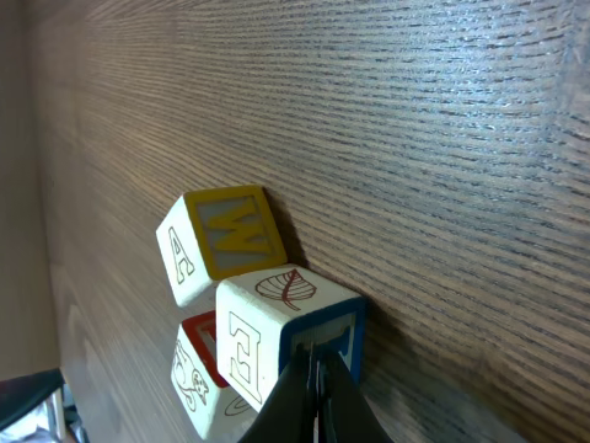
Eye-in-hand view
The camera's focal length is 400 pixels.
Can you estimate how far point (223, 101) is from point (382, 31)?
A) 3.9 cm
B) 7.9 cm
B) 7.9 cm
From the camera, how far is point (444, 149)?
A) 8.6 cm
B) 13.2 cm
A) 8.6 cm
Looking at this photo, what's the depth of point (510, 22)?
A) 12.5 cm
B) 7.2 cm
B) 7.2 cm
